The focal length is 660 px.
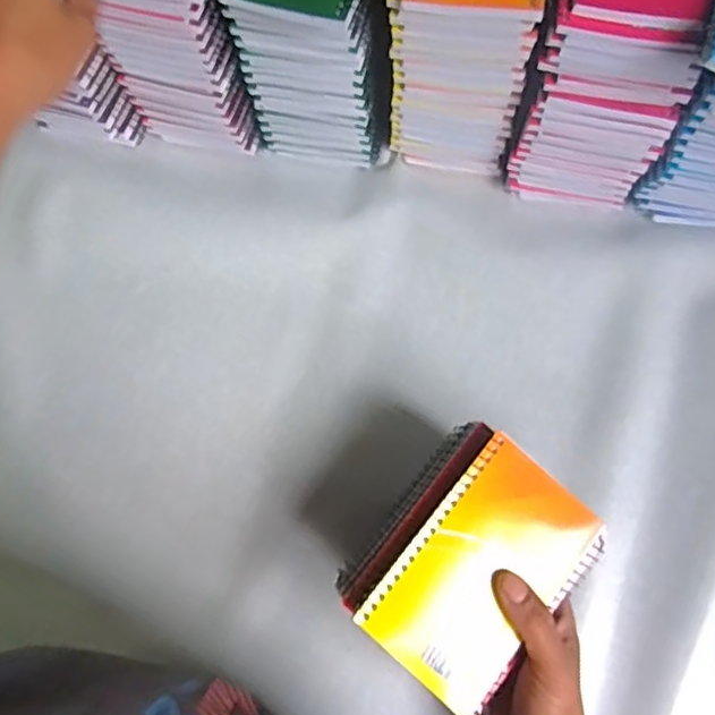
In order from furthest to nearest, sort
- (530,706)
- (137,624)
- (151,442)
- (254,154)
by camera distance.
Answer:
(254,154)
(151,442)
(137,624)
(530,706)

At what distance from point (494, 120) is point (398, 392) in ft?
0.683

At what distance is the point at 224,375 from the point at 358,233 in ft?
0.498

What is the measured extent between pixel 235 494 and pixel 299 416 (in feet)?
0.228

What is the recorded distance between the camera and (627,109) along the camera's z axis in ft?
1.368

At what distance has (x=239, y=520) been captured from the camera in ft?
1.508

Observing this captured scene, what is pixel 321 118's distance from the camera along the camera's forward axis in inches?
19.40

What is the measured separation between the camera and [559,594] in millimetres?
385

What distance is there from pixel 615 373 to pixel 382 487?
0.184 metres

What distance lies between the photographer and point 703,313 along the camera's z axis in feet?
1.597

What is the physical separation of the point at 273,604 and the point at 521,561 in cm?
16.3

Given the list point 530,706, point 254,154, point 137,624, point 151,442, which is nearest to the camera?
point 530,706

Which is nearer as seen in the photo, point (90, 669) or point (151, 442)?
point (90, 669)

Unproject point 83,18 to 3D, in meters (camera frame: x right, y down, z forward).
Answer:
(-0.141, -0.174, 0.327)

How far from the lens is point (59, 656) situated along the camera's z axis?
27.0 centimetres

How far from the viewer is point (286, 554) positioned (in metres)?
0.451

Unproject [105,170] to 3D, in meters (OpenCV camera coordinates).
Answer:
(-0.215, -0.160, 0.554)

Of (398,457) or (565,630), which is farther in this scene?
(398,457)

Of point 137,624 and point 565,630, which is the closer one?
point 565,630

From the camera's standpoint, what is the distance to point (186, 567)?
17.68 inches

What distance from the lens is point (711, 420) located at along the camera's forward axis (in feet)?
1.521

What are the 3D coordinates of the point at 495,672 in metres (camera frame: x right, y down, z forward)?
(0.073, 0.167, 0.369)

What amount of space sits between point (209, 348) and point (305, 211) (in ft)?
0.442
